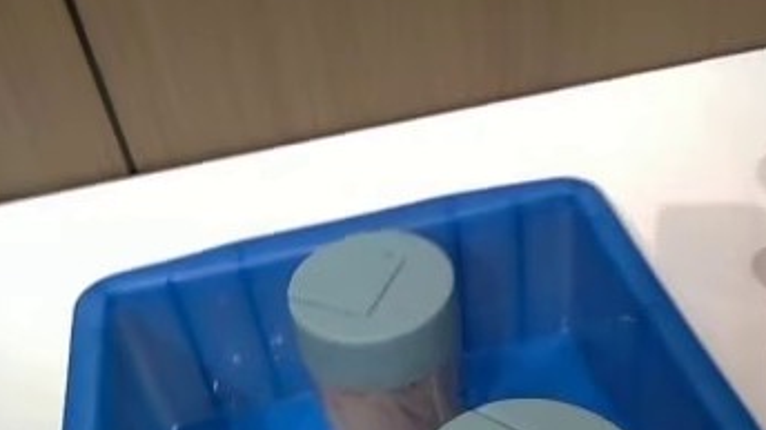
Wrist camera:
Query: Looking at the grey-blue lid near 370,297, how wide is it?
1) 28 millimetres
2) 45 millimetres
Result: 2
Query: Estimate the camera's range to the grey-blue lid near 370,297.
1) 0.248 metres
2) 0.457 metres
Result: 1
